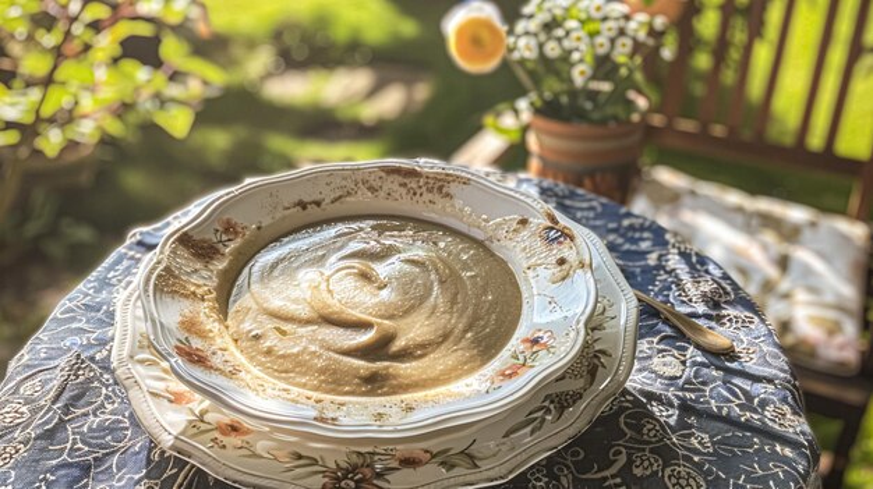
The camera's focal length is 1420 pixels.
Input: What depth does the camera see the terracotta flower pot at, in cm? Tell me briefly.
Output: The distance from the camera to the terracotta flower pot is 114.0 centimeters.
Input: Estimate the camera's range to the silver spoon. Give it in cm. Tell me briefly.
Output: The silver spoon sits 83.8 centimeters from the camera.
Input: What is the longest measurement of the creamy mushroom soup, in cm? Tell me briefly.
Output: End to end, the creamy mushroom soup spans about 16.1 centimeters.
